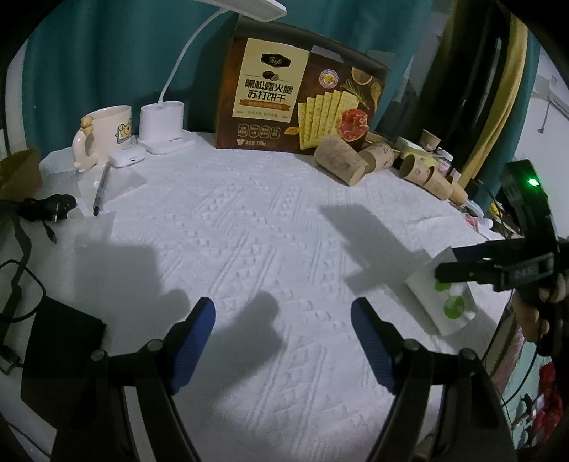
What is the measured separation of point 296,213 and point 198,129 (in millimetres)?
355

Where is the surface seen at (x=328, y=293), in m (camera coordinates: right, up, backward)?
(0.044, -0.049, -0.202)

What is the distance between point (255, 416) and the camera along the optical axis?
112 mm

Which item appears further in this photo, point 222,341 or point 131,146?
point 131,146

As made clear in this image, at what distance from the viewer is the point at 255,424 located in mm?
108

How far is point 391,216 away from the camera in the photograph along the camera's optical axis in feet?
1.128

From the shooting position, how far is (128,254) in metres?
0.170

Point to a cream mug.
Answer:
[103,135]

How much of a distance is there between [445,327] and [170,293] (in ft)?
0.912

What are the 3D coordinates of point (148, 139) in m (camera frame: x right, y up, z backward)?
(-0.242, 0.188, -0.308)

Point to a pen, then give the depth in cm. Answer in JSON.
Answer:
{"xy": [101, 188], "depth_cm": 21.3}

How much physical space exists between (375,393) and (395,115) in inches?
60.69

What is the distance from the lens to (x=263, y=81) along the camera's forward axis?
0.297 meters

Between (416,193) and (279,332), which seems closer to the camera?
(279,332)

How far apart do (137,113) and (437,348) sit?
0.635 metres

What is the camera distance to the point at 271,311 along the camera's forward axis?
175 mm

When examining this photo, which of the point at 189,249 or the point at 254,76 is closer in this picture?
the point at 189,249

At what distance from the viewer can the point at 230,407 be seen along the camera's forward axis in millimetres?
113

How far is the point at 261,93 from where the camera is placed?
1.029 feet

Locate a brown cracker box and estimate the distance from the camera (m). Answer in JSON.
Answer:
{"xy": [302, 103], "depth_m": 0.348}
